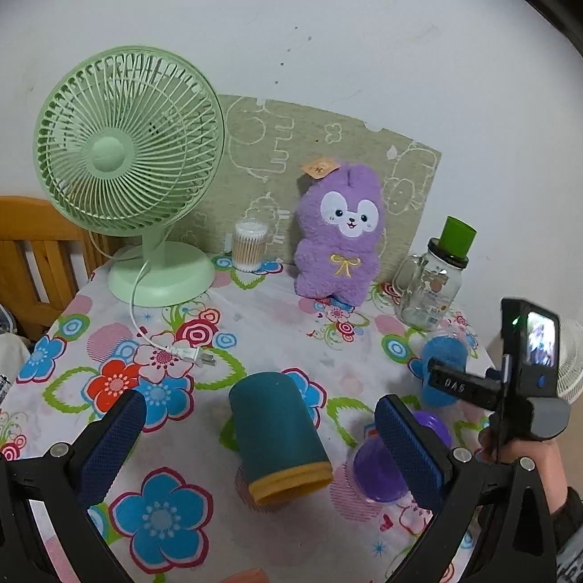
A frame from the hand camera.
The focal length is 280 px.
Estimate the physical length of the cotton swab jar near x=250, y=233 from the picture.

It comes to about 88 mm.

Verify: width of the cotton swab jar near x=250, y=233 > 67 mm? Return a boolean.

false

Which would the camera see as farther away: the blue cup near x=444, y=347 or the purple plush rabbit?

The purple plush rabbit is more distant.

